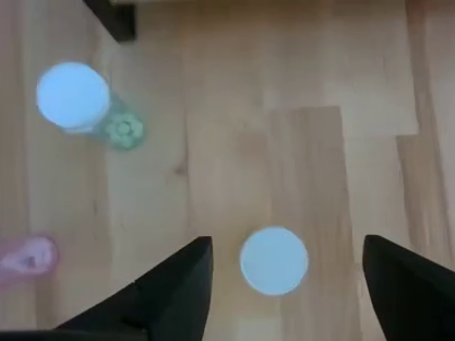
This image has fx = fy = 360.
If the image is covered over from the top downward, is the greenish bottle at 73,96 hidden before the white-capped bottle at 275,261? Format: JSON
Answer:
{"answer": "yes"}
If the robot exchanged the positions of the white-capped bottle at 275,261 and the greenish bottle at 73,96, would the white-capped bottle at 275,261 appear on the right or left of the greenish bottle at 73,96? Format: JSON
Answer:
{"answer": "left"}
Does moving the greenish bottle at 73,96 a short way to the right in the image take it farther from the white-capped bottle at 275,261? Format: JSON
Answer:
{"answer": "no"}
